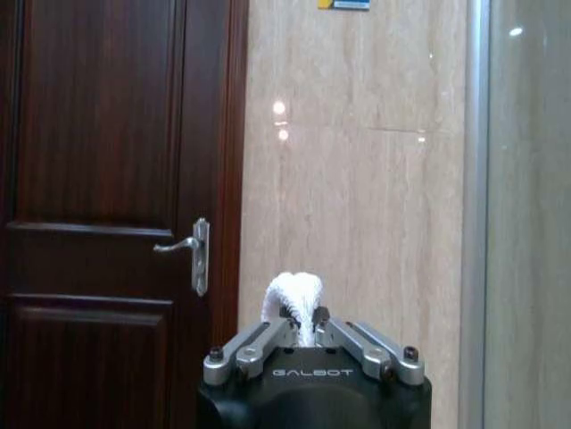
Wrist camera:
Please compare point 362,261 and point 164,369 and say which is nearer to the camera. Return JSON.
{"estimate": "point 362,261"}

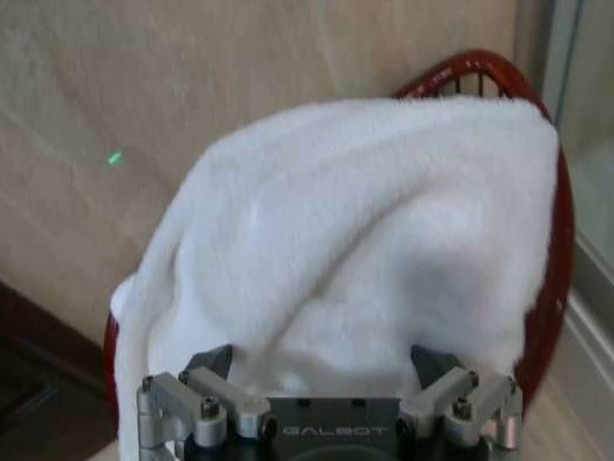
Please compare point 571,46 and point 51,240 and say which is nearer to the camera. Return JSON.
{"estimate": "point 51,240"}

